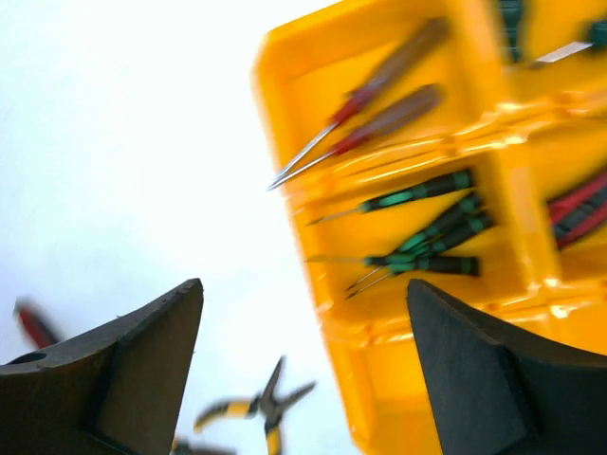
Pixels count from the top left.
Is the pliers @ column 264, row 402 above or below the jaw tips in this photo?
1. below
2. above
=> 1. below
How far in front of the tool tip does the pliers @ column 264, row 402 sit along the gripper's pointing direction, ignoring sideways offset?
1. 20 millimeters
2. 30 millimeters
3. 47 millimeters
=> 3. 47 millimeters
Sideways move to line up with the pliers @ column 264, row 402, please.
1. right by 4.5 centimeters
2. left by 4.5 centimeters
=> 2. left by 4.5 centimeters
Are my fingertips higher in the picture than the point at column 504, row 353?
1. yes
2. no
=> 1. yes
